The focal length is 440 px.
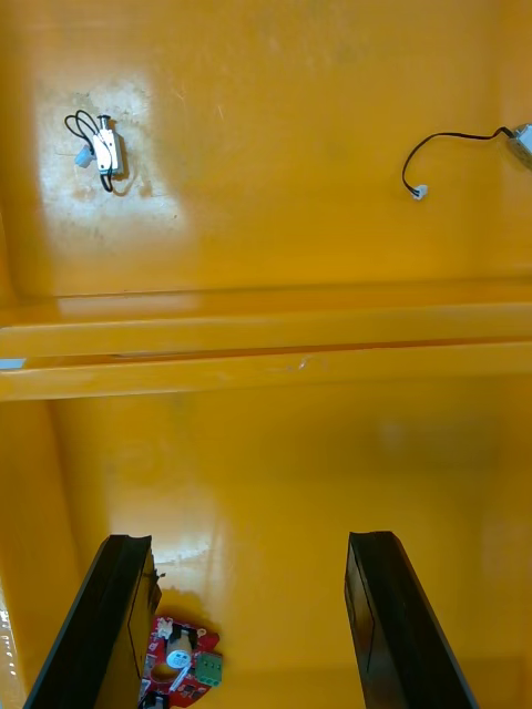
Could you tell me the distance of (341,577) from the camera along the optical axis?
286 millimetres

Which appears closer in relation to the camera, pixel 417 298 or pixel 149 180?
pixel 417 298

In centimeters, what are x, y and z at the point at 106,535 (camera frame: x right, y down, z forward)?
(-9.5, 12.2, 27.6)

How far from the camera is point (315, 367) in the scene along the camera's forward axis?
0.19 metres

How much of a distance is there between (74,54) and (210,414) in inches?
8.03

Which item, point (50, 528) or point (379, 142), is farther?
point (50, 528)

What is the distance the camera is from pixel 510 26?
0.708ft

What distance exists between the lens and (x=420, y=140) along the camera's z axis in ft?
0.75

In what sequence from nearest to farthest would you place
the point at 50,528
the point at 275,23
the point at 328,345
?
the point at 328,345 < the point at 275,23 < the point at 50,528

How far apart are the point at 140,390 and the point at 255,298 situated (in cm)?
7.6

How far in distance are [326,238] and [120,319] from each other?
119mm

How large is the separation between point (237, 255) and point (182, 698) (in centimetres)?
30.6

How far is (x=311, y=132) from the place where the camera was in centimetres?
22.7

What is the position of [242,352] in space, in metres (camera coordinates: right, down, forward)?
(-0.006, 0.004, 0.189)

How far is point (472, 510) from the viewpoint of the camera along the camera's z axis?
0.906 feet

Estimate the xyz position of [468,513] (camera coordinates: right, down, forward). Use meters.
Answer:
(0.136, 0.109, 0.277)

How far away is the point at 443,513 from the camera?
0.907 feet

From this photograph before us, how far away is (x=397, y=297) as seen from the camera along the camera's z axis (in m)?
0.21

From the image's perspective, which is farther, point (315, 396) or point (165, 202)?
point (315, 396)

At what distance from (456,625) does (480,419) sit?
15.2 cm

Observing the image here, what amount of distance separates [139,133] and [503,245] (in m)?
0.21

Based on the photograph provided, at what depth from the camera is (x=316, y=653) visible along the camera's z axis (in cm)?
30.0

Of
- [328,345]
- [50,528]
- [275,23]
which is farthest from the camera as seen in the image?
[50,528]
